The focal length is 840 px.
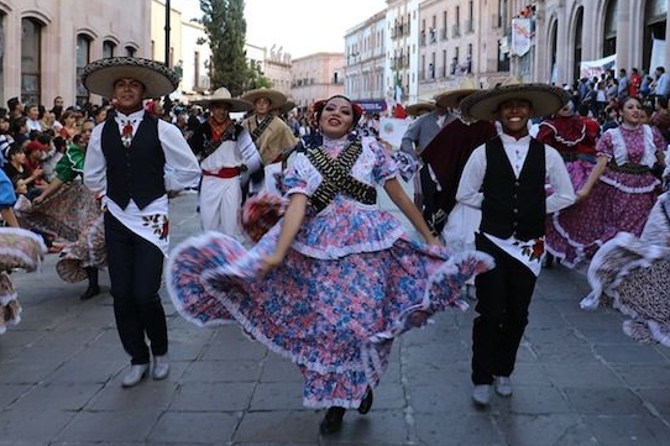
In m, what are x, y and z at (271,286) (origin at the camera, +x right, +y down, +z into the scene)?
(-0.34, 0.33, 4.44)

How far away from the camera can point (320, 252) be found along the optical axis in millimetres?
4386

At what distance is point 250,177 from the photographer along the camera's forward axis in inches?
312

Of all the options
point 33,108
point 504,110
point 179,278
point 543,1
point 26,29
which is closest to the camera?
point 179,278

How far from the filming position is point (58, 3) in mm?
20964

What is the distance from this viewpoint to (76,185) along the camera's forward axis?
860 centimetres

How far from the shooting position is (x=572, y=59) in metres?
34.5

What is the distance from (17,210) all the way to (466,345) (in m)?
4.67

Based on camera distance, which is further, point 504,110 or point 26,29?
point 26,29

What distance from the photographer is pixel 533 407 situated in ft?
16.4

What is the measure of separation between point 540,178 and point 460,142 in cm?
227

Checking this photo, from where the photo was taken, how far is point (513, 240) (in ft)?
16.2

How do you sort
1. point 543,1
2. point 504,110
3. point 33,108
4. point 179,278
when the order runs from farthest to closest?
point 543,1
point 33,108
point 504,110
point 179,278

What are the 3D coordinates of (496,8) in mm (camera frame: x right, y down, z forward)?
(12293, -16392, 63577)

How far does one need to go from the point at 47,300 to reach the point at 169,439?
13.4 feet

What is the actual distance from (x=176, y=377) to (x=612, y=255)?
2.92 metres

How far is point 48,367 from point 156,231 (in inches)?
53.1

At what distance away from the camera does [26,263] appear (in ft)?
19.2

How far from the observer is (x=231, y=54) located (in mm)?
53972

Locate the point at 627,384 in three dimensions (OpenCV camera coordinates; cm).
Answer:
(187, 104, 542)

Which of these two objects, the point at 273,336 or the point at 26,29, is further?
the point at 26,29

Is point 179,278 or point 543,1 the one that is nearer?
point 179,278

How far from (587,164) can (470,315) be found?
2.80m
